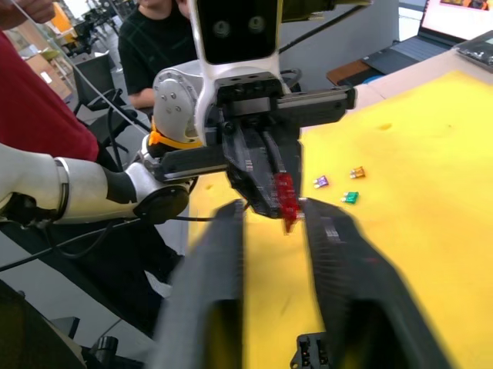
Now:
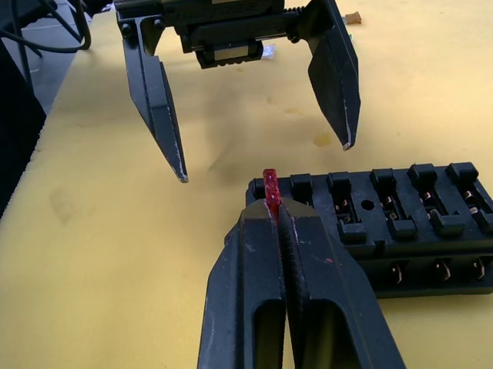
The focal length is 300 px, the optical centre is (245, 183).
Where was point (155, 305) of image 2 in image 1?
out of view
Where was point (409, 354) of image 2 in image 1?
out of view
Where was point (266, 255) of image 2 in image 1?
on the gripper
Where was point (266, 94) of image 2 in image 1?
hidden
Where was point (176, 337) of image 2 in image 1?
out of view
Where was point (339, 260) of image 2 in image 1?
on the gripper
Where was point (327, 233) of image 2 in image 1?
on the gripper
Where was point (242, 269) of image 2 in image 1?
on the gripper
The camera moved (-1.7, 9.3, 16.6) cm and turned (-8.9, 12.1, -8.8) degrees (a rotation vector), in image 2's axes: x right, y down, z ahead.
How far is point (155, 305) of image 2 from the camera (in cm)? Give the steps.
Match in image 1: out of view, so can't triangulate
Estimated depth ≈ 12.0 cm
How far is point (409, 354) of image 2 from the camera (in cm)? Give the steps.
Match in image 1: out of view, so can't triangulate
Estimated depth ≈ 10.1 cm
